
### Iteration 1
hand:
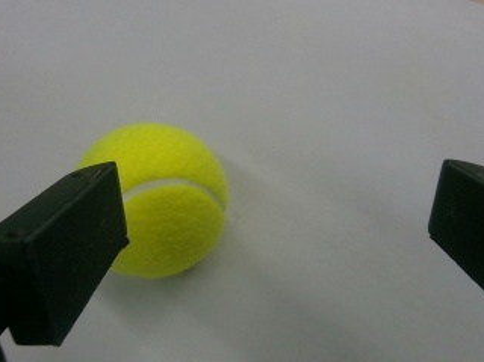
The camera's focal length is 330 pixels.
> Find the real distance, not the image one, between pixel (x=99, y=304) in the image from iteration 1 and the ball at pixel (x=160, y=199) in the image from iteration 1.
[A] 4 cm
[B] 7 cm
[B]
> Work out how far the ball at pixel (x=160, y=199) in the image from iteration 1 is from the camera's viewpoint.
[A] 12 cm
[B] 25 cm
[A]

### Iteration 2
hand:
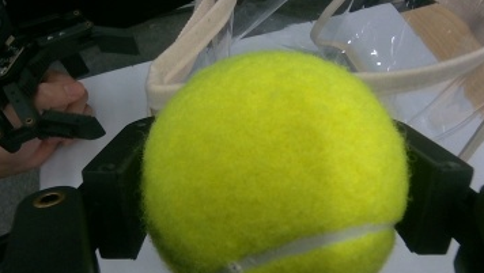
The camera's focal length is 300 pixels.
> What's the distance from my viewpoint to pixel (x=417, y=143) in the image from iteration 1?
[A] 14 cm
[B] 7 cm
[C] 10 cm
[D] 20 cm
[D]
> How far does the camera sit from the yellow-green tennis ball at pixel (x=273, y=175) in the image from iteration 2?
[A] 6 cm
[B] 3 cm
[A]
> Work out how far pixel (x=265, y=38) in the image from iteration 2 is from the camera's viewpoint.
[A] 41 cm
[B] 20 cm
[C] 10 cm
[A]
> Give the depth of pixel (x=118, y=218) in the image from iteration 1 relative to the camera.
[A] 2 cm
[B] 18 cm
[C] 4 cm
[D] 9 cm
[D]
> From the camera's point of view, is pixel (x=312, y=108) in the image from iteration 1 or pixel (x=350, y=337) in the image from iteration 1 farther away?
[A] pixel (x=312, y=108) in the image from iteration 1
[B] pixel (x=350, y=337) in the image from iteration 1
[A]
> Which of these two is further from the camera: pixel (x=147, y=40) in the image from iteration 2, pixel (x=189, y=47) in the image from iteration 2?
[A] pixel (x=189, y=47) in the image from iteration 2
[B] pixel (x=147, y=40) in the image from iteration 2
[B]
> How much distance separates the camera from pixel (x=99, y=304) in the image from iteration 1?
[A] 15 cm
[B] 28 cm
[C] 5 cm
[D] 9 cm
[A]
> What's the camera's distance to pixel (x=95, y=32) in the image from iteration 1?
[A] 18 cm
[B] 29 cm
[B]
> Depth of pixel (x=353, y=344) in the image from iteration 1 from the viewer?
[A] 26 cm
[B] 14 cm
[B]
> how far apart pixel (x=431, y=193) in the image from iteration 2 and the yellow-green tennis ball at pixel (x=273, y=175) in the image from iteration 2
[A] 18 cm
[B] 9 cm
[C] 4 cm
[C]
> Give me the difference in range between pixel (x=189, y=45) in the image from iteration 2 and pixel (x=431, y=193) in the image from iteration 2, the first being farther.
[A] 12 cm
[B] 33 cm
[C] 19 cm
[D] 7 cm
[D]
